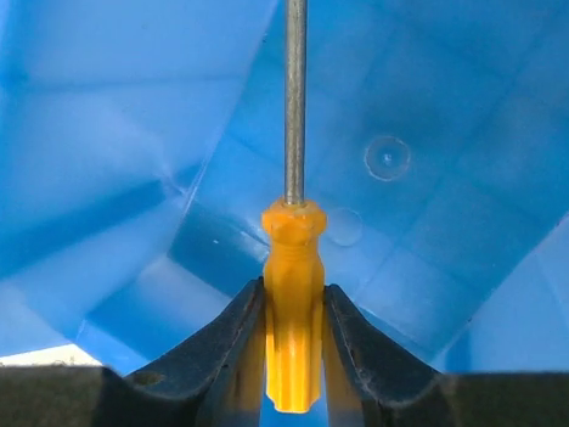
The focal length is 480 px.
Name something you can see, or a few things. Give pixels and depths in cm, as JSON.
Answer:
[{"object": "blue bin", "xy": [479, 161], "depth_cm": 16.9}, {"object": "screwdriver", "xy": [296, 308], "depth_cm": 13.2}]

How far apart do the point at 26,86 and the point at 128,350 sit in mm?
114

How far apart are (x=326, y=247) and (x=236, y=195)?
0.044 m

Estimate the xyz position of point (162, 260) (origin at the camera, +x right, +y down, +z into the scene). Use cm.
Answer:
(-5.6, 2.2, 21.9)

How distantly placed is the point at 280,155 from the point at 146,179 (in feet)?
0.180

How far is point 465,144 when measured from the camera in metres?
0.169

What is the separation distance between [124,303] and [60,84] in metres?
0.112

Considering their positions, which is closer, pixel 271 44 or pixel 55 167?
pixel 55 167

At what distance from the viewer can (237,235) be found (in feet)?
0.686

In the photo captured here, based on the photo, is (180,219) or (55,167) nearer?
(55,167)

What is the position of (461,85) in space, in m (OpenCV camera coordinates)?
(0.061, -0.044, 0.164)

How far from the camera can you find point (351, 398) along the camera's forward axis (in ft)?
0.232

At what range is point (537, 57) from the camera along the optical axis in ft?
0.505

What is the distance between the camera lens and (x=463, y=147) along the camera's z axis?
0.555 ft

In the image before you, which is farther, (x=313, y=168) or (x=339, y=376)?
(x=313, y=168)

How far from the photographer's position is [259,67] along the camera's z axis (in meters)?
0.183

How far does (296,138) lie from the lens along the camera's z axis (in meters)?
0.123

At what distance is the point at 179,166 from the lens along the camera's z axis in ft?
0.588
